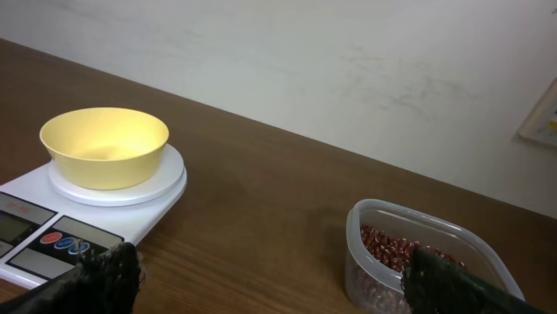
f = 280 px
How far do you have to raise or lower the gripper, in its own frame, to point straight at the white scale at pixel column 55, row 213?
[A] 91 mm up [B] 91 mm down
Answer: [B] 91 mm down
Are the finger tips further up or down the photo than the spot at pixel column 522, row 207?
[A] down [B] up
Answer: [A] down
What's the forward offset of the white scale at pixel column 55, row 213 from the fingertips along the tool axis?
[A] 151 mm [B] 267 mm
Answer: [A] 151 mm
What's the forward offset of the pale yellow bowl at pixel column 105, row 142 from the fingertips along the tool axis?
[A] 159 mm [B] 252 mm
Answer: [B] 252 mm
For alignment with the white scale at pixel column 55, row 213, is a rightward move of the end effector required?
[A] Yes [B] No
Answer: [B] No
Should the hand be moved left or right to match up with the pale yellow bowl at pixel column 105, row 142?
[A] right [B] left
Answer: [B] left
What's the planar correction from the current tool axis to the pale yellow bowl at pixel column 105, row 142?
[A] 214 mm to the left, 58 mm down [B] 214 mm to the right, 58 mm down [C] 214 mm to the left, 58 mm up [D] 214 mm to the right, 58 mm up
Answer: [A] 214 mm to the left, 58 mm down
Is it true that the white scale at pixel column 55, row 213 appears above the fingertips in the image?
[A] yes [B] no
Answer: [A] yes
